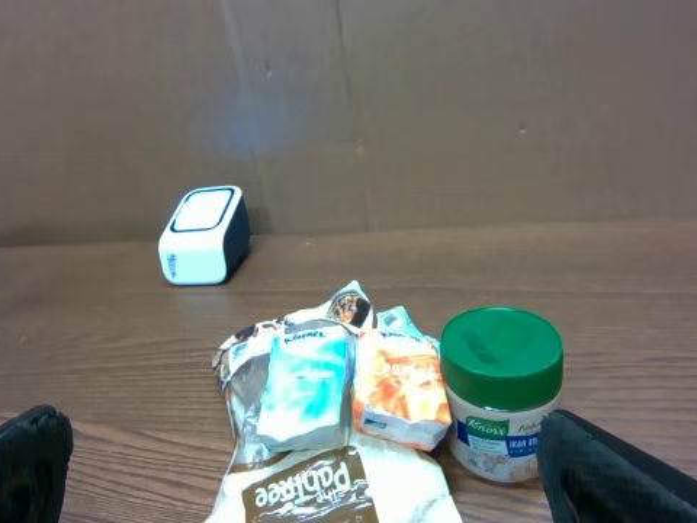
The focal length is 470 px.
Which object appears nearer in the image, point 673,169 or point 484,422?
point 484,422

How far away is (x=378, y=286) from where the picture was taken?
1.665 feet

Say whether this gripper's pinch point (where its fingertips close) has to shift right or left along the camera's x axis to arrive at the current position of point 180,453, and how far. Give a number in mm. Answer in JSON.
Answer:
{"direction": "left", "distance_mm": 115}

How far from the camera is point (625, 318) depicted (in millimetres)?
403

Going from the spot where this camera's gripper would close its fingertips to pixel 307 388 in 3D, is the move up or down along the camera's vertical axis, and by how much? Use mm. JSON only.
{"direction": "down", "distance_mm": 39}

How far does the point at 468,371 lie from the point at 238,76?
1.629 feet

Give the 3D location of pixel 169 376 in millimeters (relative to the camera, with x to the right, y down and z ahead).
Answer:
(-163, 105, 418)

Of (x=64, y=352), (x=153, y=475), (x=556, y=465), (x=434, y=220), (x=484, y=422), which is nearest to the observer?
(x=556, y=465)

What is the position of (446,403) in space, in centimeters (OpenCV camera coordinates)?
(5.3, 7.8, 26.2)

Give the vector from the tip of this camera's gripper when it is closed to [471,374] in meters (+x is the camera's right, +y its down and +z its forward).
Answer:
(0.071, 0.024, 0.156)

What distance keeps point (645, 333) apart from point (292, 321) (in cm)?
27.9

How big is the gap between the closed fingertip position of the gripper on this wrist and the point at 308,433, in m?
0.171

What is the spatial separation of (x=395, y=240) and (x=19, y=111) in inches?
25.04

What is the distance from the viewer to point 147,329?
1.631 feet

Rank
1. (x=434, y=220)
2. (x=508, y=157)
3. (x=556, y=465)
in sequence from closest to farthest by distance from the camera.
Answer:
(x=556, y=465) → (x=508, y=157) → (x=434, y=220)

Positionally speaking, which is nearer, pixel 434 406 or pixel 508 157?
pixel 434 406

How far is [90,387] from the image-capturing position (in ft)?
1.370

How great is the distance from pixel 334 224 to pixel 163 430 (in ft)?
1.236

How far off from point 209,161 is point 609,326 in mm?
529

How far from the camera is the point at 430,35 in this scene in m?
0.521

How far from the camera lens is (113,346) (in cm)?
47.6

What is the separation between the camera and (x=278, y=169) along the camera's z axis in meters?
0.644

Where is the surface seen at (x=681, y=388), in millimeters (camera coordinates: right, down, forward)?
(222, 85, 329)

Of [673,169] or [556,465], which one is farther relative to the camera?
[673,169]

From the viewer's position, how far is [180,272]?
56.7 centimetres

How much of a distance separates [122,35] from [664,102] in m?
0.650

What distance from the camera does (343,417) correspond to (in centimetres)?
26.1
